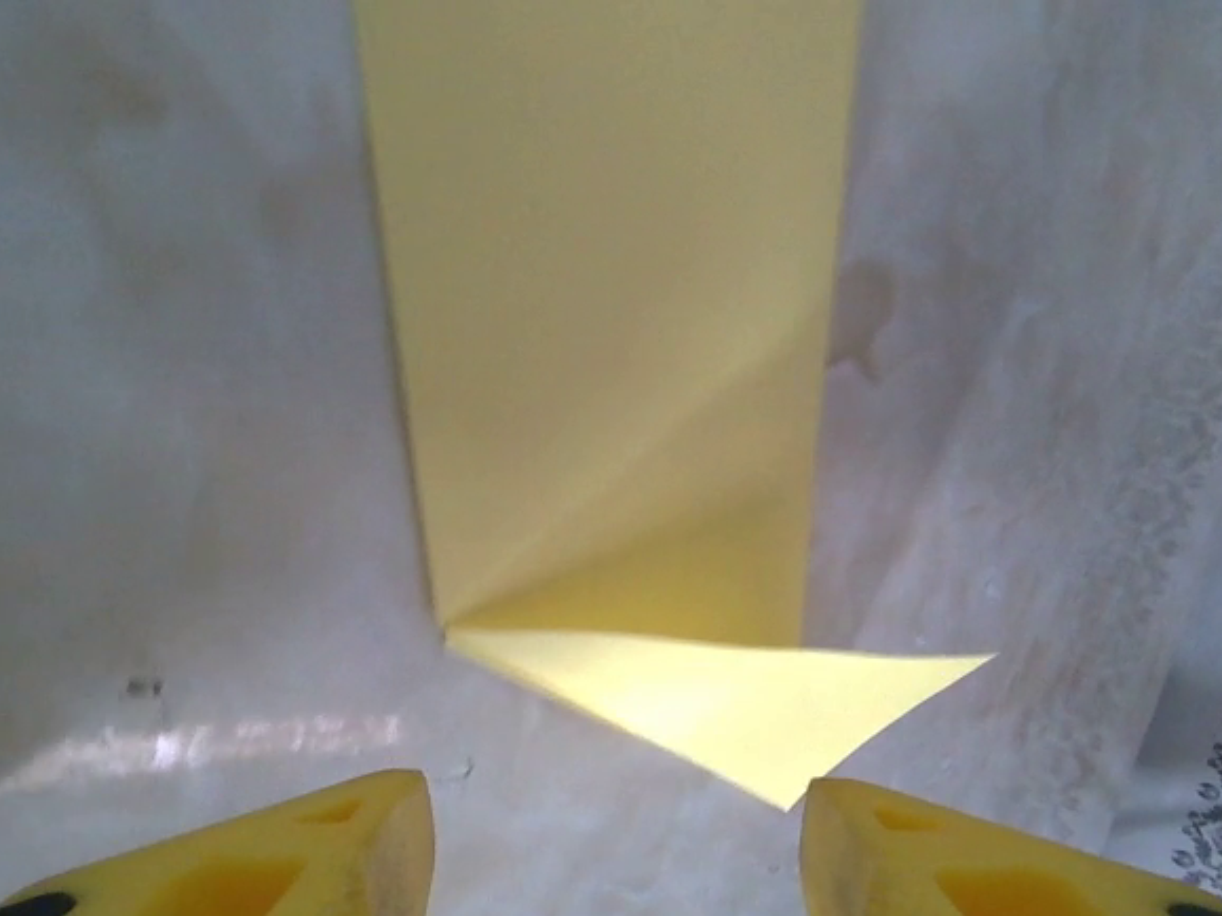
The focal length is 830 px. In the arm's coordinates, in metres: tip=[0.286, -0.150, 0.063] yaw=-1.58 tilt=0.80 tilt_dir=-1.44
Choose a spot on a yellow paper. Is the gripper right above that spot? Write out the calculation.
Yellow paper: at (613, 178)
Where the gripper would land: (385, 656)
Gap right in the image: about 0.045 m
Gap up in the image: about 0.068 m
Image right, in the arm's axes = (cos(yaw), sin(yaw)) = (cos(-1.58), sin(-1.58)) = (-0.009, -1.000)
Image up, in the arm's axes = (-sin(yaw), cos(yaw)) = (1.000, -0.009)
Move = gap right * image right + gap up * image up = 0.045 * (-0.009, -1.000) + 0.068 * (1.000, -0.009) = (0.068, -0.046) m
Target = tip + move = (0.286, -0.150) + (0.068, -0.046) = (0.354, -0.196) m
Length of the move = sqrt(0.068^2 + (-0.046)^2) = 0.082 m
Lined up (within 0.02 m)? 0.082 >= 0.02, so no
